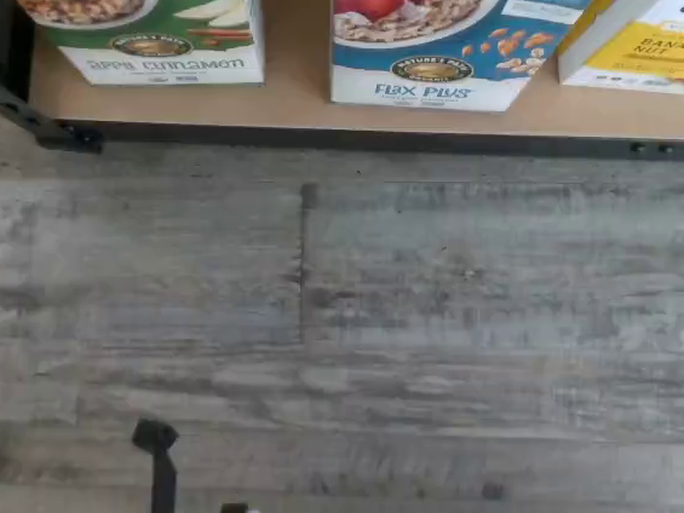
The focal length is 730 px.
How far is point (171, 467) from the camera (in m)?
0.590
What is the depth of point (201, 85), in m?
0.534
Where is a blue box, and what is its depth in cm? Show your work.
Location: (461, 18)
Endpoints: (332, 22), (575, 22)
Span in pixels = 575 - 332 = 243 px
True span: about 12.5 cm
Depth = focal length * true span / span in pixels = 730 * 12.5 / 243 = 37.6 cm
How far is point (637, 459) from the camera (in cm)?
57.5
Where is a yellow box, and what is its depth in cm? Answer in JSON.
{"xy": [636, 41], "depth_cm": 43.3}
